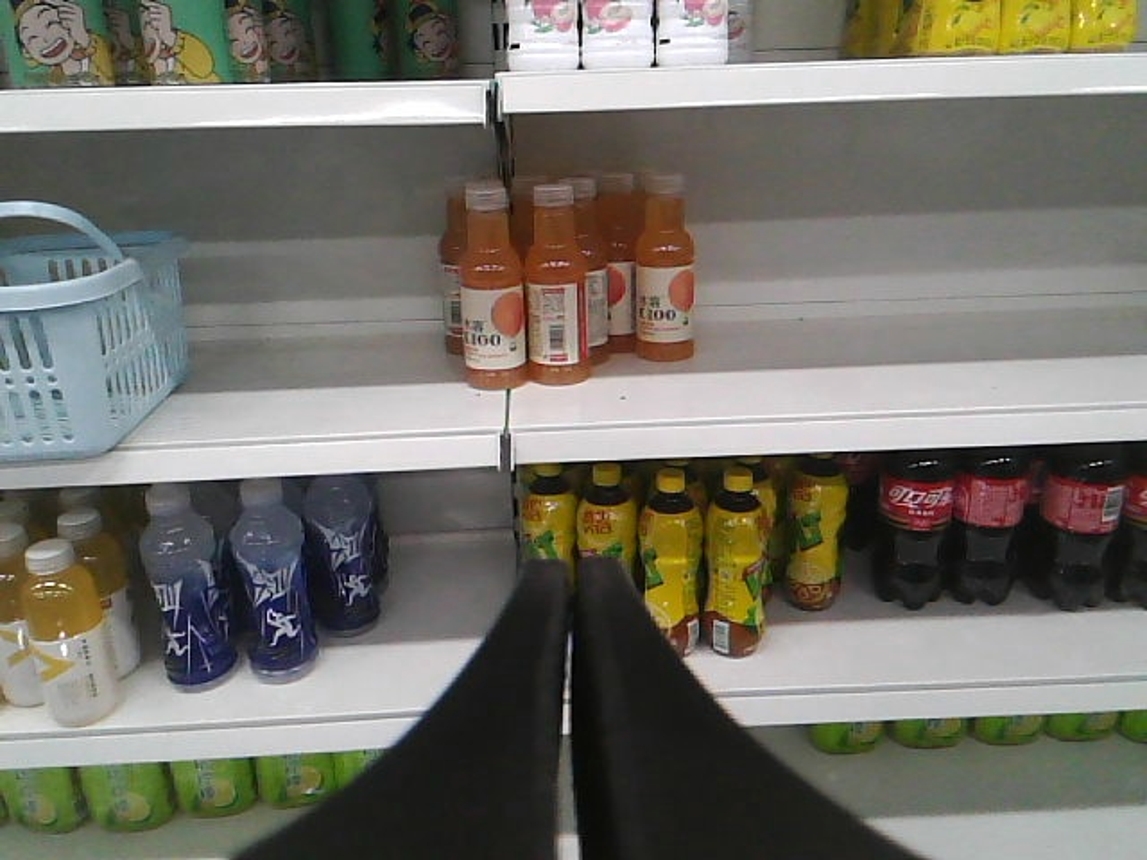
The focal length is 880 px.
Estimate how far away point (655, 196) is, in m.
0.924
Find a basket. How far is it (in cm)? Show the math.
Location: (94, 335)
Endpoints: (94, 226), (94, 454)
Size in the image = 454 − 226 = 228 px
Actual size ≈ 18.8 cm
Distance = focal length × actual size ÷ size in the image = 880 × 18.8 ÷ 228 = 72.6 cm
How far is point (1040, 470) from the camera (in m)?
1.004
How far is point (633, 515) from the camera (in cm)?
93.4
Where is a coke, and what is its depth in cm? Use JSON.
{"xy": [918, 482], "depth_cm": 97.6}
